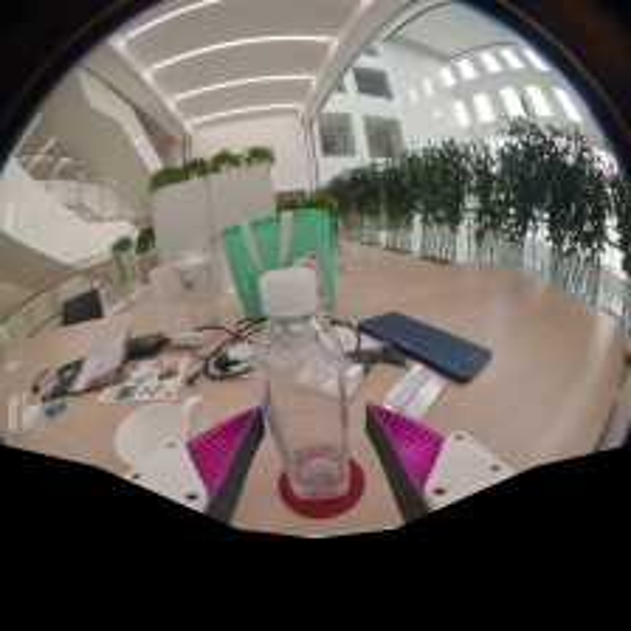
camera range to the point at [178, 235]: 249.8 cm
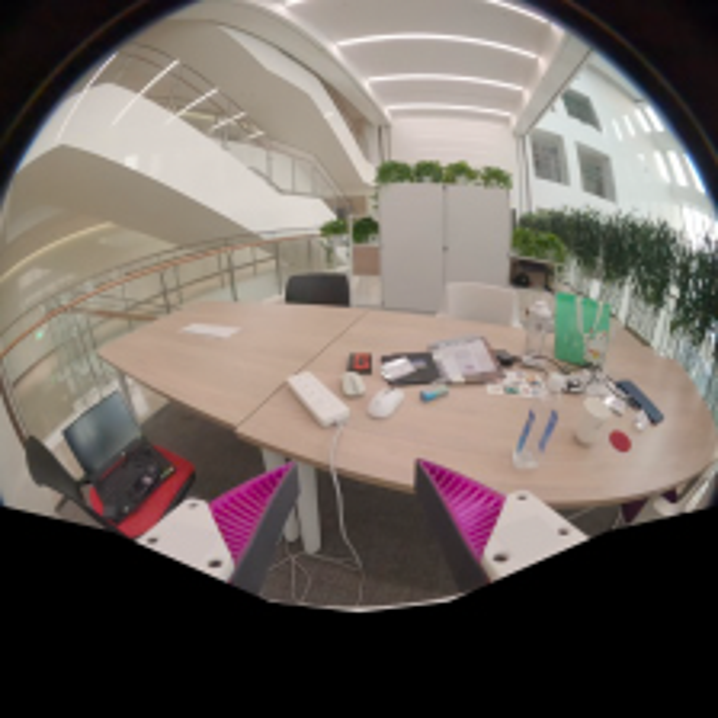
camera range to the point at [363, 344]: 107.4 cm
